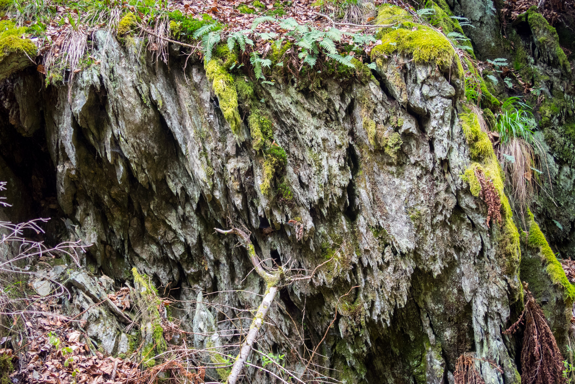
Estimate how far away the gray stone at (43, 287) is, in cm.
435.2
